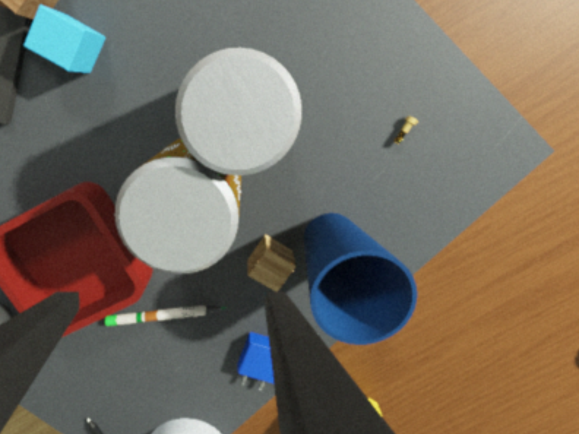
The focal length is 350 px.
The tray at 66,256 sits 31 centimetres from the camera.
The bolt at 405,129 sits 30 centimetres from the camera.
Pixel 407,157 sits 32 centimetres from the camera.
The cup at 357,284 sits 31 centimetres from the camera.
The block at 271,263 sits 31 centimetres from the camera.
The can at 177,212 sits 20 centimetres from the camera.
